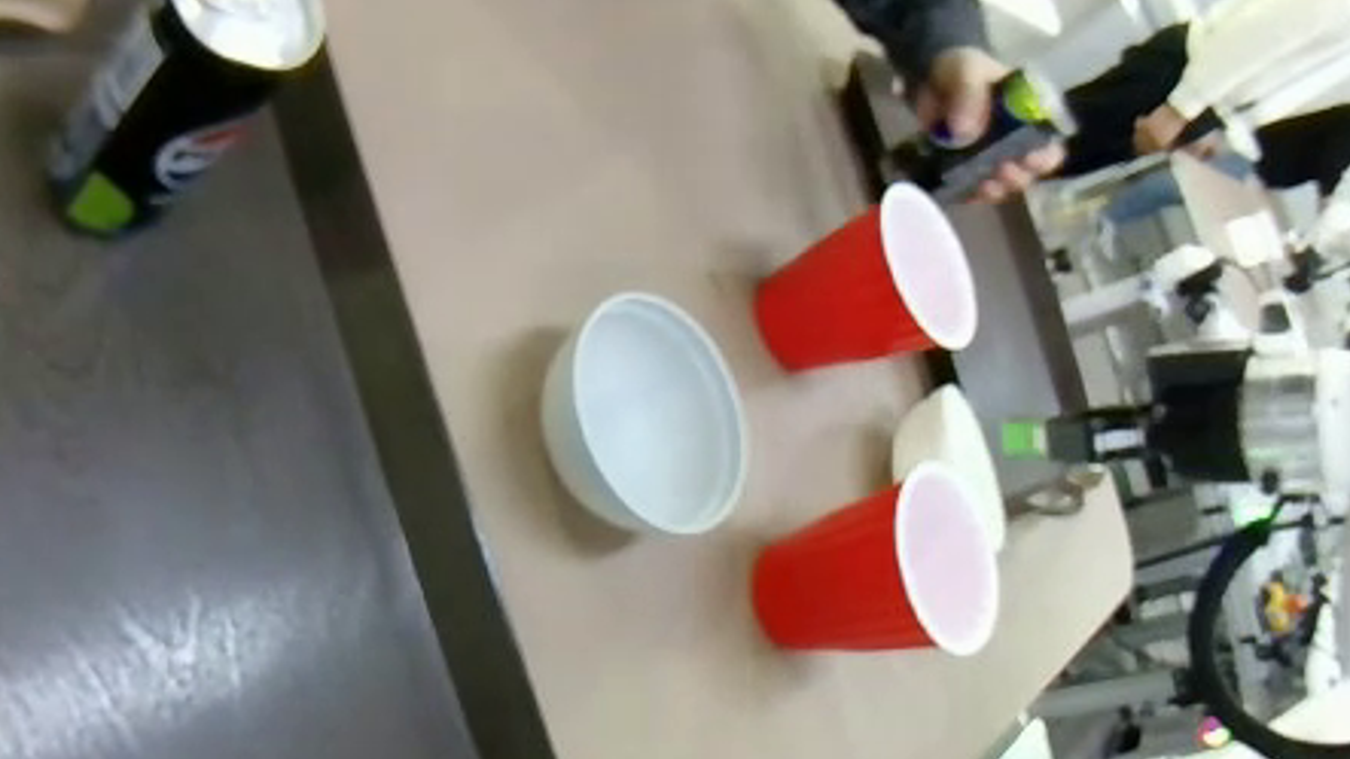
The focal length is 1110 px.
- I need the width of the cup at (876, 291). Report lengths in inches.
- Best guess: 3.2in.
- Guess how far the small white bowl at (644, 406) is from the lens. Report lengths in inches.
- 21.9in or so.
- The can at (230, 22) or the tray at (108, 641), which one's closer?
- It's the can.
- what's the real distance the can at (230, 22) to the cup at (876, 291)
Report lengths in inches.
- Just about 15.0in.
